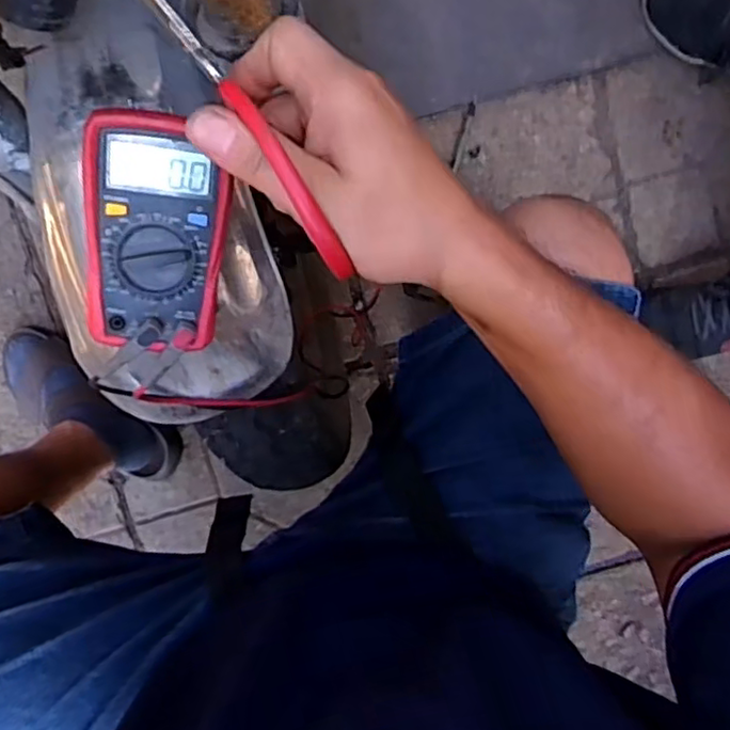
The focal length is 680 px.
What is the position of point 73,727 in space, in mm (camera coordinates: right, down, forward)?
(-214, 266, 502)

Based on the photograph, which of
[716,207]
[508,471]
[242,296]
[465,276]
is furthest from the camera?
[716,207]

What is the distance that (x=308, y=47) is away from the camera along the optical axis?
28.5cm

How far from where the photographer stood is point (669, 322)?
972 mm

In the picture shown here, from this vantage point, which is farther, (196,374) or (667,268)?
(667,268)

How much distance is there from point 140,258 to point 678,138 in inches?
34.95

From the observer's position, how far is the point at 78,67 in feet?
1.360

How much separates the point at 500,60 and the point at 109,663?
869 mm

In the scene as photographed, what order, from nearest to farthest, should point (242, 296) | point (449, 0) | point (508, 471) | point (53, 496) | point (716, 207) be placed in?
point (242, 296) → point (508, 471) → point (53, 496) → point (449, 0) → point (716, 207)

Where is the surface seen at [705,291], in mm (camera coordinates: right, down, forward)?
(473, -101, 948)

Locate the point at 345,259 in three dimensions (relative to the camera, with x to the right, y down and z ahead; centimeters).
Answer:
(-0.9, -4.6, 29.8)

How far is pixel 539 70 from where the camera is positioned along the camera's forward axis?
96.6 cm

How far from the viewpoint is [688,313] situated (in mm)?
964

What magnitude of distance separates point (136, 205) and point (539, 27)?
791 millimetres

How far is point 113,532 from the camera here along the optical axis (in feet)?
3.221

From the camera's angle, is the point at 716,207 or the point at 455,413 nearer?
the point at 455,413

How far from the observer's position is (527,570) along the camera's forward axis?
518 millimetres

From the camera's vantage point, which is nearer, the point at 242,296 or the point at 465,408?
the point at 242,296

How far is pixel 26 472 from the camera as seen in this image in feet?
2.102

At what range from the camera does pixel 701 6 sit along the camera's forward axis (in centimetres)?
92.2

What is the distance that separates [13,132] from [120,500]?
25.81 inches

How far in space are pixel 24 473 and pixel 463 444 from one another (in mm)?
412

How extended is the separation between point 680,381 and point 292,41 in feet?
0.794
